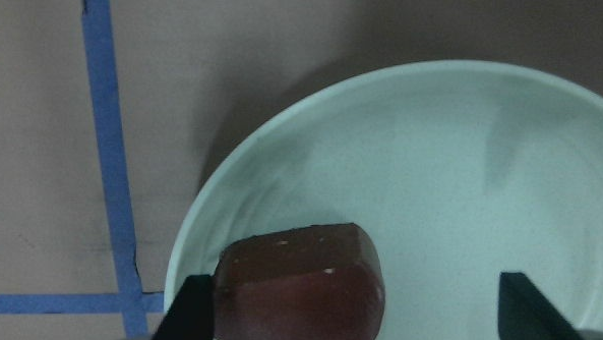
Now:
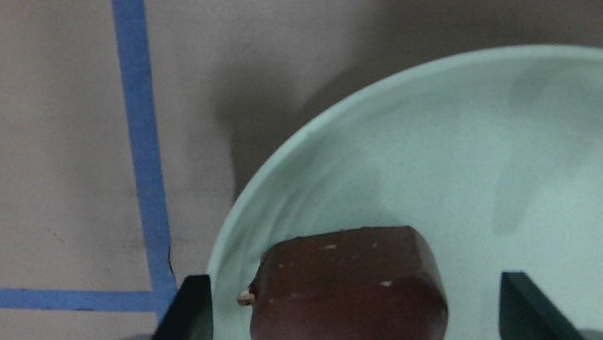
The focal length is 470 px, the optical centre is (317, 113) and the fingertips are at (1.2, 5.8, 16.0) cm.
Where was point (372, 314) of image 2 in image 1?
[317, 299]
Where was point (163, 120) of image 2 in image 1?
[128, 131]
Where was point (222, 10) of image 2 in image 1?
[182, 31]
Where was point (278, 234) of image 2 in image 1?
[235, 234]
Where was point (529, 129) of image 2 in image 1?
[455, 135]
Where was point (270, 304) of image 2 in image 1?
[226, 294]
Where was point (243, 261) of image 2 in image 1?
[203, 259]
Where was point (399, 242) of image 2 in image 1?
[343, 236]
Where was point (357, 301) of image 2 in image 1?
[303, 288]
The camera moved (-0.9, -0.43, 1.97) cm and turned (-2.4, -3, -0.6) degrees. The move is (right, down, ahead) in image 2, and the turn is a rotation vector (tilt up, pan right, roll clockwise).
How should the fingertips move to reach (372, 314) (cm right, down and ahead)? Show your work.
Match in image 1: (317, 299)
Lens distortion: small
Corrected for the turn = (317, 299) rotated by (2.4, 3, 0.6) degrees = (340, 277)
Disparity in y = 277 - 314 = -37 px
Pixels from centre = 277 - 113 = 164 px
Depth = (focal length · move down - pixels from centre · move ahead) / disparity = (470 · (-0.43) - 164 · 1.97) / (-37) = (-202.1 - 323.08) / (-37) = -525.18 / (-37) = 14.2 cm
Right of the camera = (x - centre x) · depth / focal length = (372 - 317) · 14.2 / 470 = 1.7 cm
Down from the camera = (y - centre y) · depth / focal length = (314 - 113) · 14.2 / 470 = 6.1 cm
Offset = (right, down, depth) - fingertips = (1.7, 6.1, 14.2) - (1.2, 5.8, 16.0) = (0.5, 0.3, -1.8) cm
If I closed now, would that point be between the fingertips? yes
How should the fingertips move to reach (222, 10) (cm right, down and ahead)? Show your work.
Match in image 1: (182, 31)
Lens distortion: small
Corrected for the turn = (182, 31) rotated by (2.4, 3, 0.6) degrees = (208, 11)
Disparity in x = 208 - 222 = -14 px
Pixels from centre = 208 - 317 = -109 px
Depth = (focal length · move right - pixels from centre · move ahead) / disparity = (470 · (-0.9) - (-109) · 1.97) / (-14) = (-423 - (-214.73)) / (-14) = -208.27 / (-14) = 14.9 cm
Right of the camera = (x - centre x) · depth / focal length = (222 - 317) · 14.9 / 470 = -3.0 cm
Down from the camera = (y - centre y) · depth / focal length = (10 - 113) · 14.9 / 470 = -3.3 cm
Offset = (right, down, depth) - fingertips = (-3.0, -3.3, 14.9) - (1.2, 5.8, 16.0) = (-4.2, -9.1, -1.1) cm
If I closed now, would that point be between the fingertips? no
